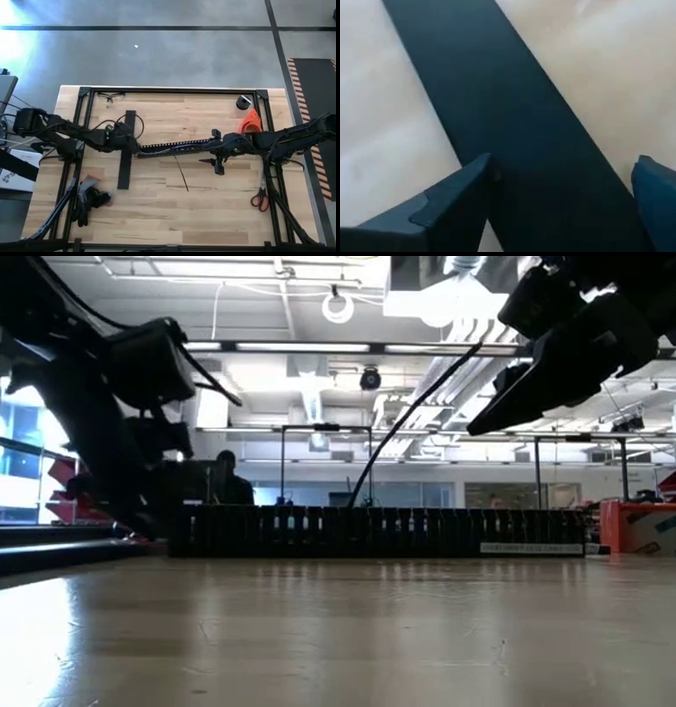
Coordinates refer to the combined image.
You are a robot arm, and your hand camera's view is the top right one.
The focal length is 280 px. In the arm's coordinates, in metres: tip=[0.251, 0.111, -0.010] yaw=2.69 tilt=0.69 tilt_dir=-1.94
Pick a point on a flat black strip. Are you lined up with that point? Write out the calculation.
Flat black strip: at (490, 77)
Spot straight below the gripper: (560, 171)
Error right in the picture: about -0.028 m
Error up in the picture: about 0.040 m
Picture right, in the arm's axes = (cos(yaw), sin(yaw)) = (cos(2.69), sin(2.69)) = (-0.900, 0.436)
Picture up, in the arm's axes = (-sin(yaw), cos(yaw)) = (-0.436, -0.900)
Move = error right * picture right + error up * picture up = -0.028 * (-0.900, 0.436) + 0.040 * (-0.436, -0.900) = (0.008, -0.048) m
Goal = tip + move = (0.251, 0.111) + (0.008, -0.048) = (0.259, 0.063) m
Distance to move = sqrt(0.008^2 + (-0.048)^2) = 0.049 m
Lined up (within 0.02 m)? 0.049 >= 0.02, so no
